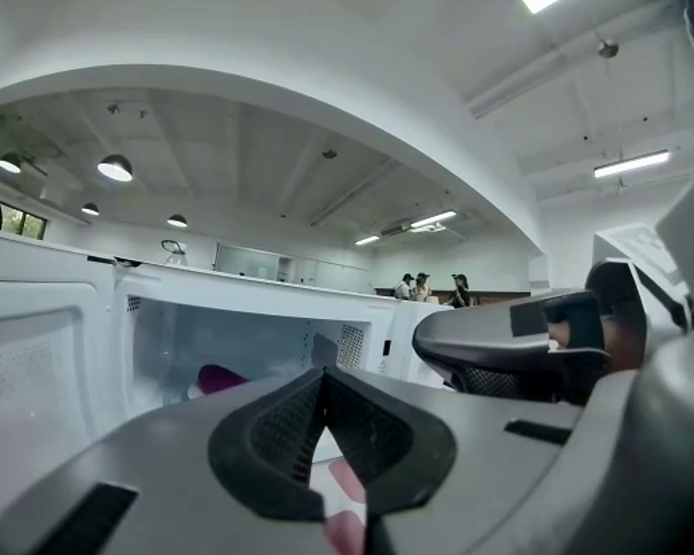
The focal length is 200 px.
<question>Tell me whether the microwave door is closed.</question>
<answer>No, the microwave door is open.</answer>
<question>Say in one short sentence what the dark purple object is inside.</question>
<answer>The dark purple object is inside the white microwave.</answer>
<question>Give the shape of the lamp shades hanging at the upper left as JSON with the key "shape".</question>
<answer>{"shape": "dome"}</answer>
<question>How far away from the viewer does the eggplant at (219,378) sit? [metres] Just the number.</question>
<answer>0.25</answer>
